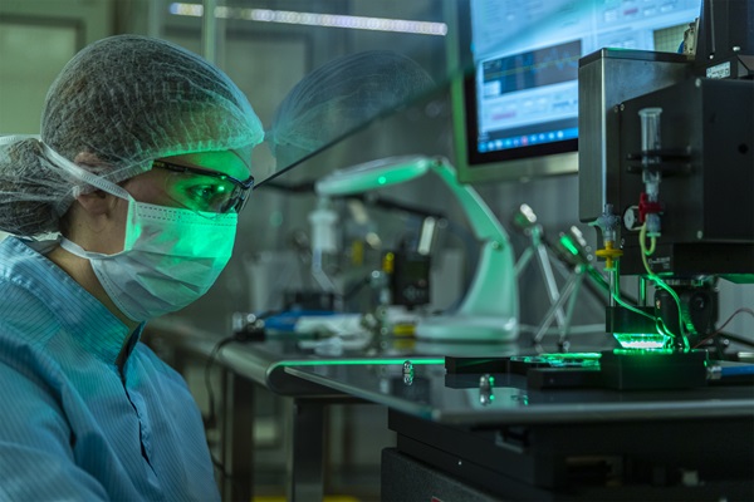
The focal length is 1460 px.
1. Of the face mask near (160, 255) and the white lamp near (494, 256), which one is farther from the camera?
The white lamp
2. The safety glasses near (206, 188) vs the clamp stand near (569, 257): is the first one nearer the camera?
Yes
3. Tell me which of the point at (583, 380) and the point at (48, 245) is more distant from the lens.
The point at (48, 245)
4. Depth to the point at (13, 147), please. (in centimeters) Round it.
~172 cm
